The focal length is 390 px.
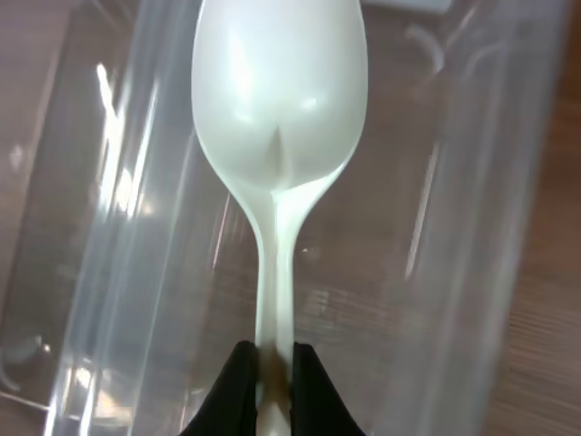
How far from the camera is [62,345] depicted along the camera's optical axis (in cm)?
24.7

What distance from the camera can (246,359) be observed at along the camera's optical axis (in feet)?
0.266

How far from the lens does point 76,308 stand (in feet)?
0.810

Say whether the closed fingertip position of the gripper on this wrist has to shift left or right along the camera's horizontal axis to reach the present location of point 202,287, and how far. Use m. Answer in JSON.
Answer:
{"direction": "left", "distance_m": 0.050}

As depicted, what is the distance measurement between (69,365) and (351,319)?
7.16 inches

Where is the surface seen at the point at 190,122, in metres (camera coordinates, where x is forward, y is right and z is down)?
(0.246, -0.063, -0.060)

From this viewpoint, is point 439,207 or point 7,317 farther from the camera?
point 7,317

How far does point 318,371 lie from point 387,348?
0.545 feet

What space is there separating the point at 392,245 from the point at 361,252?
18mm

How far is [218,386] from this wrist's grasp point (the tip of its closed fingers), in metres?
0.027

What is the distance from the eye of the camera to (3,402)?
0.816ft

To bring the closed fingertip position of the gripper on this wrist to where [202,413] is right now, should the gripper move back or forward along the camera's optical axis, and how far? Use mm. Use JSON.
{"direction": "back", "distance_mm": 34}

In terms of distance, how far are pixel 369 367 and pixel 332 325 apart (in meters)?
0.032

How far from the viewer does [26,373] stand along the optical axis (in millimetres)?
248

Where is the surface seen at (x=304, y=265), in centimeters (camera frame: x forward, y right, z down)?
(23.5, 0.8, 2.8)

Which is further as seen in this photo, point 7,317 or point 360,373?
point 7,317

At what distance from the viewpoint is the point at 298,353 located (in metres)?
0.084

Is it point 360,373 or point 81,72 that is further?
point 81,72

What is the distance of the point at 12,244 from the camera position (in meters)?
0.254

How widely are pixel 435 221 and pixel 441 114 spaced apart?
62mm

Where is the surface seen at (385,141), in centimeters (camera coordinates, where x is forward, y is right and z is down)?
(23.4, 5.6, -4.5)

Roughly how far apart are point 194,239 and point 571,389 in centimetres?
22.8

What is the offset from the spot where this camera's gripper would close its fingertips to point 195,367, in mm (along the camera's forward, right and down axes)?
(143, -54, 57)

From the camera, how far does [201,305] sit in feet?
0.784

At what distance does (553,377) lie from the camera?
8.61 inches
